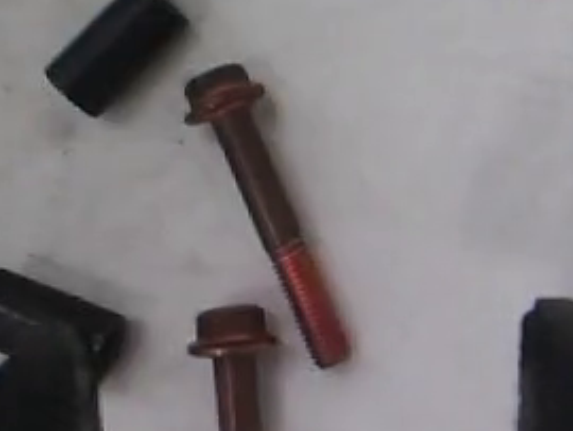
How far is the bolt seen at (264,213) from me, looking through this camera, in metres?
I'd estimate 0.241 metres.

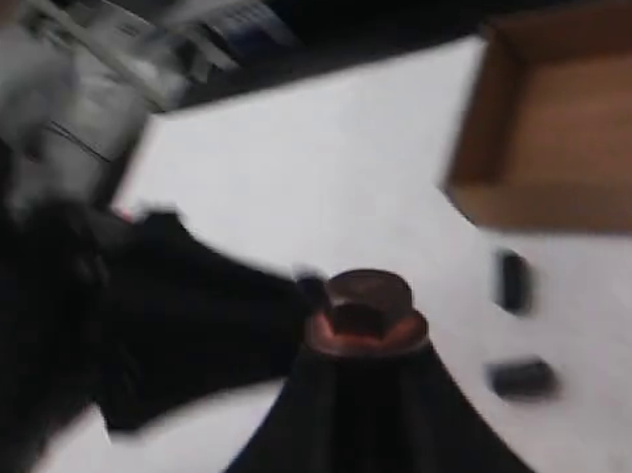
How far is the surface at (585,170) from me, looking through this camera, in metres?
I'd estimate 0.332 metres.

